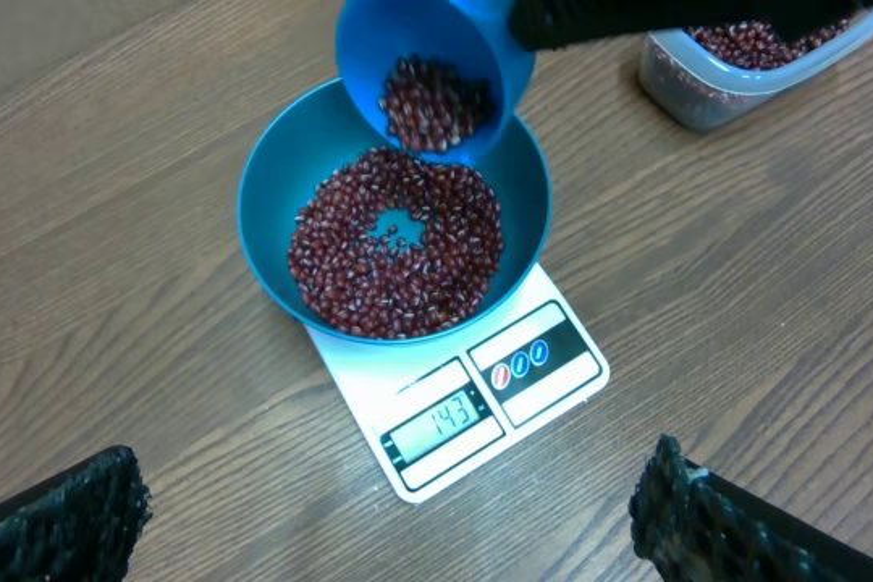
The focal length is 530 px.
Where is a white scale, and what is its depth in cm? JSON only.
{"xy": [450, 396], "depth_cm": 32.2}
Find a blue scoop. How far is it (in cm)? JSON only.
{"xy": [453, 31], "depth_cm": 21.8}
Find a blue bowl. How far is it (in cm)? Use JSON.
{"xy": [320, 134], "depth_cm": 32.6}
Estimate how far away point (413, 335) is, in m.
0.29
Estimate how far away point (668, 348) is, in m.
0.34
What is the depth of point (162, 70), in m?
0.45
